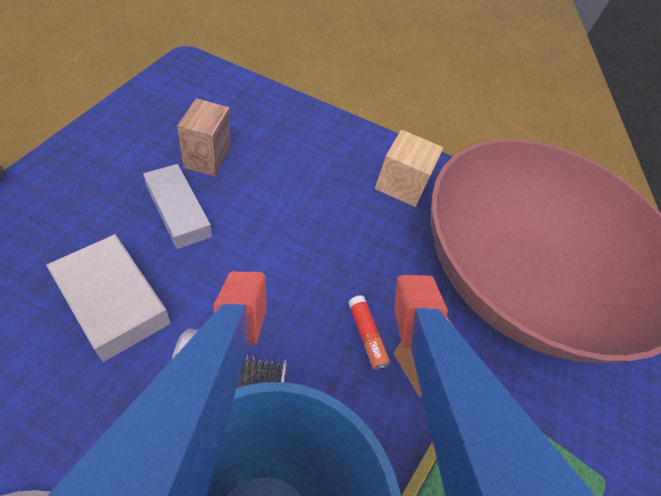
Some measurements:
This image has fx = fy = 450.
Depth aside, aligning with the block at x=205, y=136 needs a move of 8.6 centimetres to the left and 0.9 centimetres up.
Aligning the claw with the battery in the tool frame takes 2.1 centimetres to the right and 9.0 centimetres down.
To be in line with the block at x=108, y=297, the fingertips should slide 11.9 centimetres to the left.
